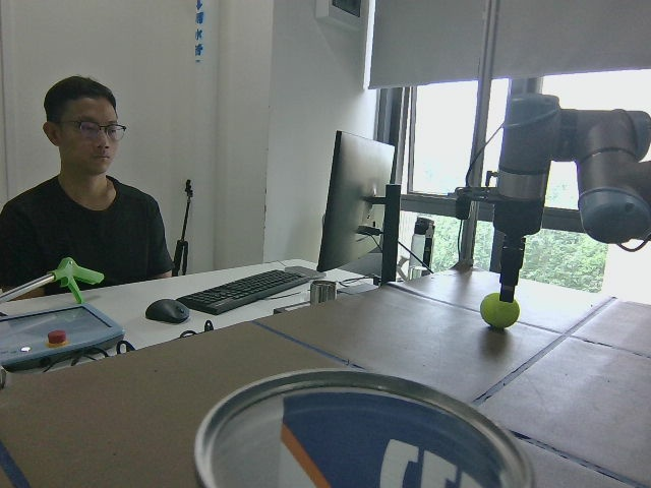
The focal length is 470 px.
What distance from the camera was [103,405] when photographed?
1.692ft

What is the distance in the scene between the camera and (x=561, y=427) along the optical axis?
0.527m

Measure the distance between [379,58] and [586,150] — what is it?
2256mm

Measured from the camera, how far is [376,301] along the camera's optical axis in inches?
38.98

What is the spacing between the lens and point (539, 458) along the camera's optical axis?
46.7cm

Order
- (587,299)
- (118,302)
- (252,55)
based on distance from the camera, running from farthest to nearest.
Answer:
(252,55) → (118,302) → (587,299)

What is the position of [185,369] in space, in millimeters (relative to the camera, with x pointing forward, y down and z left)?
(615, 160, 183)

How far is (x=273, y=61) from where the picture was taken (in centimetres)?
230.3

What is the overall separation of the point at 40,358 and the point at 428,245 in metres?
1.010

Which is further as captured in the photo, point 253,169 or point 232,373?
point 253,169

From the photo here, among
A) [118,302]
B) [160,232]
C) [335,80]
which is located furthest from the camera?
[335,80]

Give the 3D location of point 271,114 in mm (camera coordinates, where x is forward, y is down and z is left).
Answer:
(2343, -656, 272)

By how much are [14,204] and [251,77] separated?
55.88 inches

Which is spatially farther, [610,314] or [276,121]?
[276,121]

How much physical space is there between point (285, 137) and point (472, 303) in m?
1.675

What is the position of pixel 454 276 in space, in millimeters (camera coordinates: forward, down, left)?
(1262, 78, -341)

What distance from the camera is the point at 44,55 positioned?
2173 mm

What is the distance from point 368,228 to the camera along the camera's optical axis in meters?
1.298

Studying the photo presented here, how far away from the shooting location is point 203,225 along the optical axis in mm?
2686

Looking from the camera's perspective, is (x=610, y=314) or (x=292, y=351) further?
(x=610, y=314)

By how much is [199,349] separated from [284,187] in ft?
6.156

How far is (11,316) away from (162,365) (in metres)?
0.552

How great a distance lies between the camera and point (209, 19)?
239.6cm
